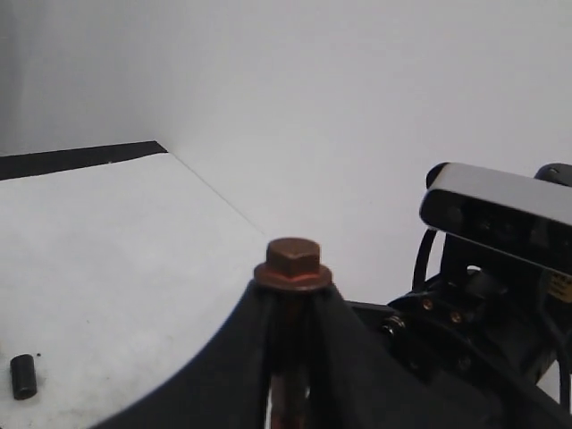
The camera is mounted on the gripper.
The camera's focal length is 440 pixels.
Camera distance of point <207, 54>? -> about 76.8cm
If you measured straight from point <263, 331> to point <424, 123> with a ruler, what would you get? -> about 61.4cm
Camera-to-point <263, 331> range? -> about 8.9cm
